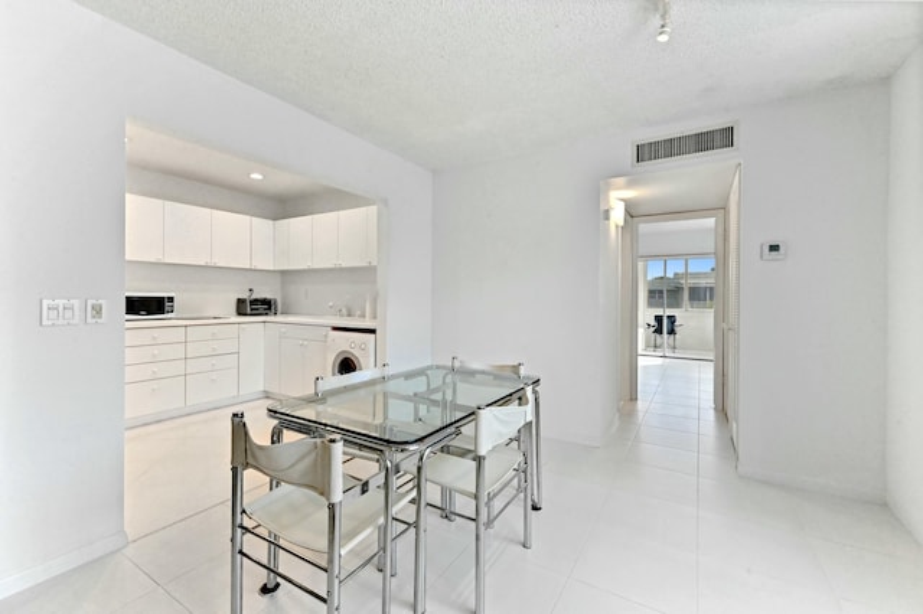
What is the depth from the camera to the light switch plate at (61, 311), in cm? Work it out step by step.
Edges: (40, 312), (82, 312)
True size parallel to the image plane ~ 18.2 cm
Apparent size = 82 - 40 = 42 px
Focal length ~ 410 px
Depth = focal length * true size / apparent size = 410 * 18.2 / 42 = 177.7 cm
